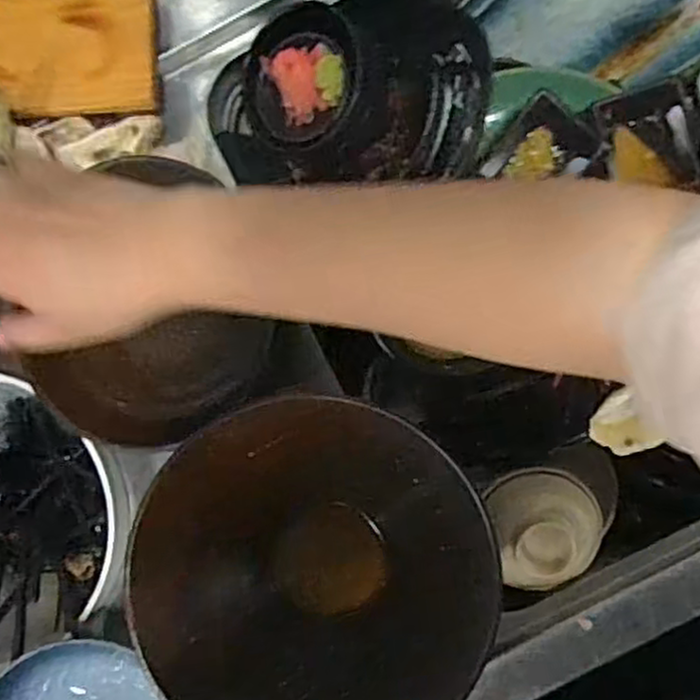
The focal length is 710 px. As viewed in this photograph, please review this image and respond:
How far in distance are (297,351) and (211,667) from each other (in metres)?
0.23

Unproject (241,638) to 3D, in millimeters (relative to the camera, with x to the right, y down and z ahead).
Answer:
(-72, 191, 460)

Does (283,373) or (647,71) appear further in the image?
(647,71)

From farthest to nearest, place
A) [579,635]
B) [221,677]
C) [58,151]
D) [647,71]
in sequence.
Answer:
[647,71] > [58,151] > [579,635] > [221,677]

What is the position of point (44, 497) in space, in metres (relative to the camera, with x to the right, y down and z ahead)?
(-0.266, 0.130, 0.622)

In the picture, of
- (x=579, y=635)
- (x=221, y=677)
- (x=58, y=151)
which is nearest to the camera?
(x=221, y=677)

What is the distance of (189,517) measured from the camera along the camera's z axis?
1.515ft

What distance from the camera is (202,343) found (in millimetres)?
538

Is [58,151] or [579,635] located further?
[58,151]

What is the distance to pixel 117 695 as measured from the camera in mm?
489

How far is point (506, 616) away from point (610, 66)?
0.53 metres

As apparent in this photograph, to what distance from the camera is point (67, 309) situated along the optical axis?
1.141 ft

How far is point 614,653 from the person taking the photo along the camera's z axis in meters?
0.49

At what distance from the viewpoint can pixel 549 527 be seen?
49.3cm

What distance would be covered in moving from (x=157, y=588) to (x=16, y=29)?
0.44 metres

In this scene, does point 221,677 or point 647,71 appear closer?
point 221,677

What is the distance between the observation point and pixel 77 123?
1.928ft

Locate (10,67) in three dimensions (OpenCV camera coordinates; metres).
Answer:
(-0.256, -0.213, 0.564)

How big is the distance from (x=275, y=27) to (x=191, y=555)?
0.42 metres

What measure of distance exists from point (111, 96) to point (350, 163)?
18.9cm

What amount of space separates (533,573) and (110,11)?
0.52 m

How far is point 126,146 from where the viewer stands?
581mm

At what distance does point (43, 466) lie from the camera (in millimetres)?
632
